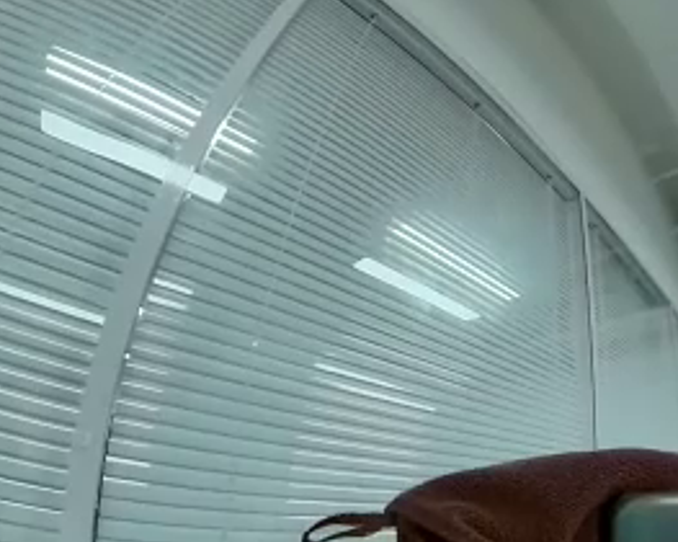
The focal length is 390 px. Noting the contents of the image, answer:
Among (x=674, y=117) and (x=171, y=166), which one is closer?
(x=171, y=166)

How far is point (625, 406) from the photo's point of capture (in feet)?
3.208

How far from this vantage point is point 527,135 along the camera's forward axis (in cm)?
111.6

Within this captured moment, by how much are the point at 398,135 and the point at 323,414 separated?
23.30 inches

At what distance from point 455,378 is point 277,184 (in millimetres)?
450

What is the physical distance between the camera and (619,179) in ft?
5.145

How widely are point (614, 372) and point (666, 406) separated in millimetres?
581

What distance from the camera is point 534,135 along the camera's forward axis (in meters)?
1.138

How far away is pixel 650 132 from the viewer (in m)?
1.889

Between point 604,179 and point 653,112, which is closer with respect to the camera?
point 604,179

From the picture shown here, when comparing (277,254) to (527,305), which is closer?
(277,254)

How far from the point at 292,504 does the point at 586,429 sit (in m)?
0.815

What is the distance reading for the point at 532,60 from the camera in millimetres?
1381

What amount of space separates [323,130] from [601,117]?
66.52 inches

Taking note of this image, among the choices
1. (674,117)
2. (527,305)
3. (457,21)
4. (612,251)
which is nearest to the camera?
(527,305)

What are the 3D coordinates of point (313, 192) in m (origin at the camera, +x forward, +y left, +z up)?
(0.689, 0.044, 0.129)

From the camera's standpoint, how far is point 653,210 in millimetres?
1820

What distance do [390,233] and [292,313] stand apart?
0.835ft

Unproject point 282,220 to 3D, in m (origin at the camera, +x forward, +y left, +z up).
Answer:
(0.640, 0.086, 0.076)

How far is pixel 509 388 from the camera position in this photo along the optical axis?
0.741 metres

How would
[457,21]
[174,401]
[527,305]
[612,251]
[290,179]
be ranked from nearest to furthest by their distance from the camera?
[174,401] → [290,179] → [527,305] → [457,21] → [612,251]

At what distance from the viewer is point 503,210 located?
96.3 cm

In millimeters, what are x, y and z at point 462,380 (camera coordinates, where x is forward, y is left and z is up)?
(690, -226, -203)
